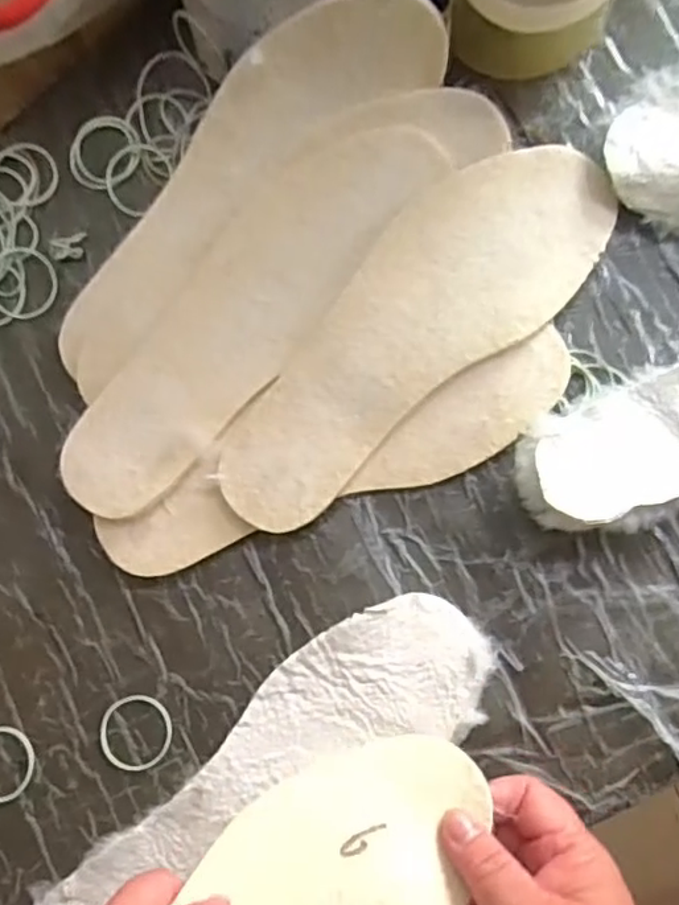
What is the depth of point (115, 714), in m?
0.422
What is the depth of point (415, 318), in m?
0.405
